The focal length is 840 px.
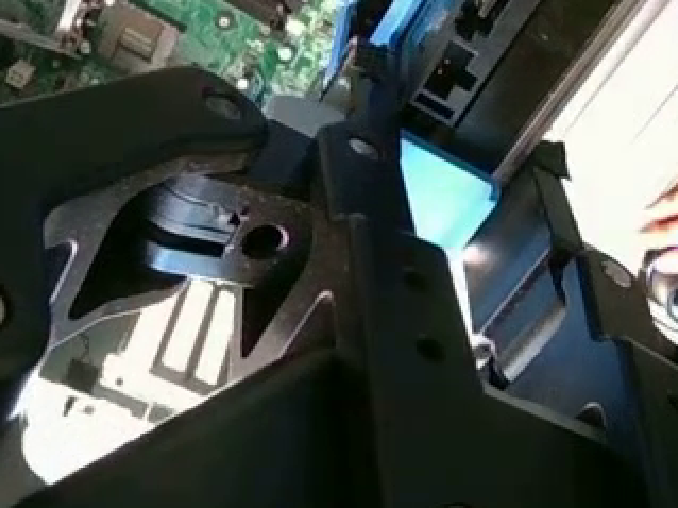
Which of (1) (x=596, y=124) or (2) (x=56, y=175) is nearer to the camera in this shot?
(2) (x=56, y=175)

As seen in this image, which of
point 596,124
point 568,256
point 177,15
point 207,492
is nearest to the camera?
point 207,492

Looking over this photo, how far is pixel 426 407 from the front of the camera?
7.6 cm

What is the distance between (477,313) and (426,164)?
27 mm

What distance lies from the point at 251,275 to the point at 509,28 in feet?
0.199

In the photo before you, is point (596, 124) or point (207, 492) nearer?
point (207, 492)

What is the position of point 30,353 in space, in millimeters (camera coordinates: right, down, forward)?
(-24, 8, 69)

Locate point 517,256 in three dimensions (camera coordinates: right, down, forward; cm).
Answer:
(2.9, 0.0, 13.6)

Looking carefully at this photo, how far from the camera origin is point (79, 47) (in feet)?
1.611

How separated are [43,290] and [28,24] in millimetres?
454

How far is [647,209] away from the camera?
0.538 meters

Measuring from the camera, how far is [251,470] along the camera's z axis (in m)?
0.071

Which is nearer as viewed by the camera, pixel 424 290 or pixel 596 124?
pixel 424 290

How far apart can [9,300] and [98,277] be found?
34mm

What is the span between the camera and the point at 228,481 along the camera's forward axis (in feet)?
0.227

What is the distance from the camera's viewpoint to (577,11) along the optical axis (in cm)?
13.2

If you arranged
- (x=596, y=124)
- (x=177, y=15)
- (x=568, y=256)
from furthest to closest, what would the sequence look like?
(x=596, y=124) > (x=177, y=15) > (x=568, y=256)

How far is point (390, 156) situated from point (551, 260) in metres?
0.031

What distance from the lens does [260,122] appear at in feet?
0.367

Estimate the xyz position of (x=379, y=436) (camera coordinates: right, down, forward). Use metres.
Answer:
(0.003, 0.015, 0.071)

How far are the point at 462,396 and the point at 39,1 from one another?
0.462 metres

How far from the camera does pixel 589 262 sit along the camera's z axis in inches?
4.81

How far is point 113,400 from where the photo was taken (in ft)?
1.534
